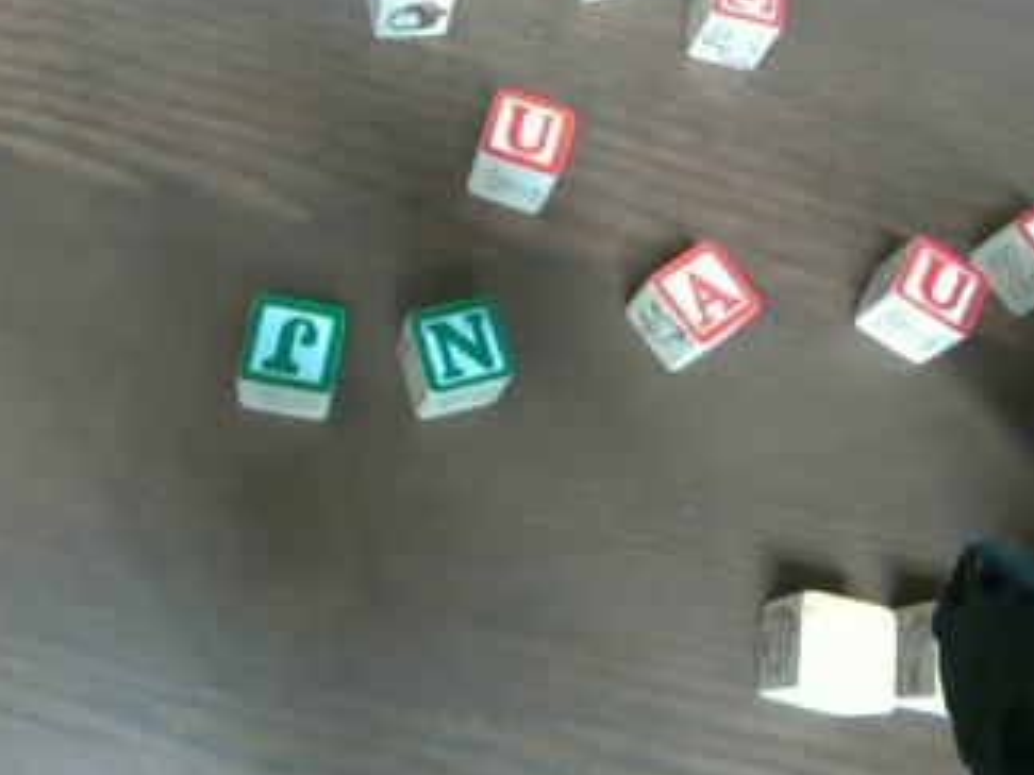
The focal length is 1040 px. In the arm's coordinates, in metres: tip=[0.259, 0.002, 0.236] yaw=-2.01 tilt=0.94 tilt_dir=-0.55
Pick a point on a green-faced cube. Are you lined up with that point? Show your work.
Green-faced cube: pixel (288, 361)
Where the gripper would land if lowered vertically: (303, 717)
Gap right in the image ≈ -0.012 m
Gap up in the image ≈ 0.101 m
Image right, in the arm's axes = (cos(yaw), sin(yaw)) = (cos(-2.01), sin(-2.01)) = (-0.425, -0.905)
Image up, in the arm's axes = (-sin(yaw), cos(yaw)) = (0.905, -0.425)
Move = gap right · image right + gap up · image up = -0.012 · (-0.425, -0.905) + 0.101 · (0.905, -0.425) = (0.097, -0.032) m
Target = tip + move = (0.259, 0.002) + (0.097, -0.032) = (0.356, -0.030) m
Length of the move = √(0.097² + (-0.032)²) = 0.102 m
Lined up (within 0.02 m)? 0.102 ≥ 0.02, so no
